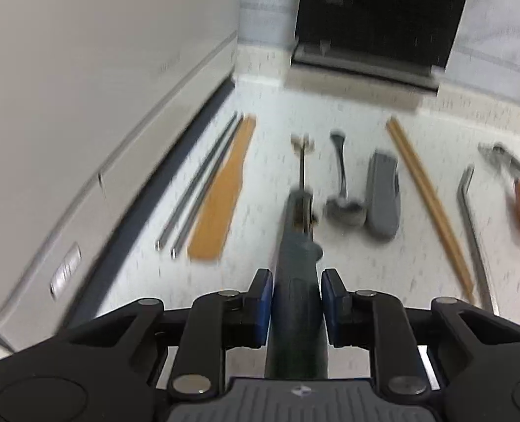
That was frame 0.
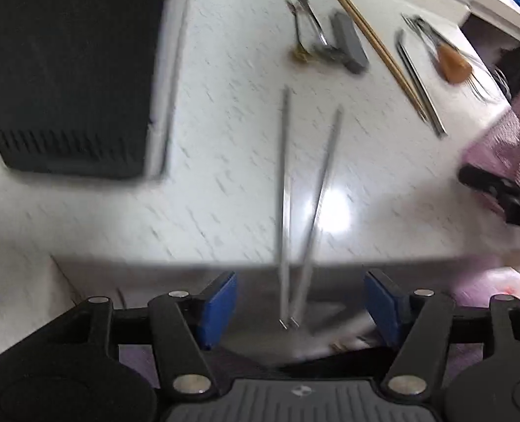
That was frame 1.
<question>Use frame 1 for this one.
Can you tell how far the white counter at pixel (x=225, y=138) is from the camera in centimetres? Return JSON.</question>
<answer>{"value_cm": 23.0}</answer>
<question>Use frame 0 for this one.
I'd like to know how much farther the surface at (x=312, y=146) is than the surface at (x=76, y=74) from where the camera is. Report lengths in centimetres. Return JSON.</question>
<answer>{"value_cm": 18.2}</answer>
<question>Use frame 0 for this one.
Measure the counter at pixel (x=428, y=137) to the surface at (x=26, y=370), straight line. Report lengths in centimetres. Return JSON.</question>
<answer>{"value_cm": 38.3}</answer>
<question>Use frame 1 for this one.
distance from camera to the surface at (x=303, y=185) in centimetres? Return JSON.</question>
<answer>{"value_cm": 22.9}</answer>
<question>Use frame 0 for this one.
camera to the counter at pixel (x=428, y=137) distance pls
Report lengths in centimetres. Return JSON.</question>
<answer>{"value_cm": 35.0}</answer>
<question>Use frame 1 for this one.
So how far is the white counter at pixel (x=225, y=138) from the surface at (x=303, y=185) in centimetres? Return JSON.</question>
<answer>{"value_cm": 5.8}</answer>
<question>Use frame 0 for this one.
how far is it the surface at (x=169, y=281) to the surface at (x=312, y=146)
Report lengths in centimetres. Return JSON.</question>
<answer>{"value_cm": 17.8}</answer>
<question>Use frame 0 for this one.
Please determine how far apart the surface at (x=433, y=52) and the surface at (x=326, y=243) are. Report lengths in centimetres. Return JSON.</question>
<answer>{"value_cm": 22.8}</answer>
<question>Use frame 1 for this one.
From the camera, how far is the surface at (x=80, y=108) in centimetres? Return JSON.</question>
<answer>{"value_cm": 12.4}</answer>
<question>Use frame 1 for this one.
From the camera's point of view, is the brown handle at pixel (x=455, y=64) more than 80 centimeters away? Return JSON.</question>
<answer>{"value": false}</answer>
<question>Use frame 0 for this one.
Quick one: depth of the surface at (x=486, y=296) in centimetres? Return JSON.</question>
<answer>{"value_cm": 20.4}</answer>
